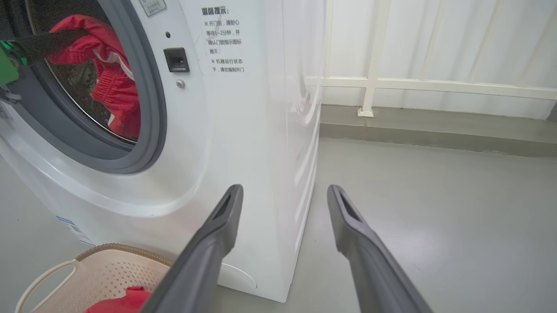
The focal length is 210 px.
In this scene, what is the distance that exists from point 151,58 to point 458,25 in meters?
1.03

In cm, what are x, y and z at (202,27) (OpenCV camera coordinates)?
(-5.4, -9.5, 15.6)

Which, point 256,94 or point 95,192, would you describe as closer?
point 256,94

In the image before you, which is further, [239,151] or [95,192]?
[95,192]

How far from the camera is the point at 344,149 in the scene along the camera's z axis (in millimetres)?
902

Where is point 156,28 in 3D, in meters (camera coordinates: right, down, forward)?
(-0.106, -0.112, 0.185)

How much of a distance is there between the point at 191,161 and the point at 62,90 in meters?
0.32

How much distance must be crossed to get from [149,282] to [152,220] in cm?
14.9

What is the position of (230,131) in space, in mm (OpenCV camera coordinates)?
(-42, -22, 201)

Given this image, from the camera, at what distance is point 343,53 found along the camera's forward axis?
2.870 feet

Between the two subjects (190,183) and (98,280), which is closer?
(190,183)

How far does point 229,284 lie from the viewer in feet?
1.30

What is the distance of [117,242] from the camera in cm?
45.0

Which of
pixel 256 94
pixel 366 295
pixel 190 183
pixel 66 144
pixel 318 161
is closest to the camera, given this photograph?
pixel 366 295

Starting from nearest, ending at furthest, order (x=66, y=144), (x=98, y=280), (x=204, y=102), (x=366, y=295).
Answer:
(x=366, y=295), (x=204, y=102), (x=66, y=144), (x=98, y=280)

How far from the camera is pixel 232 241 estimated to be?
0.274 feet

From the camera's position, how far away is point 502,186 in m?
0.65

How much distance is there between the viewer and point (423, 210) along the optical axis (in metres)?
0.60

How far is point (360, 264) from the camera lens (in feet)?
0.22

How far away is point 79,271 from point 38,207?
1.946ft

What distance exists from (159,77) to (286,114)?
13.6cm

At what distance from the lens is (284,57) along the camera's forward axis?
7.56 inches

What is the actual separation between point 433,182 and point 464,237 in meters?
0.23
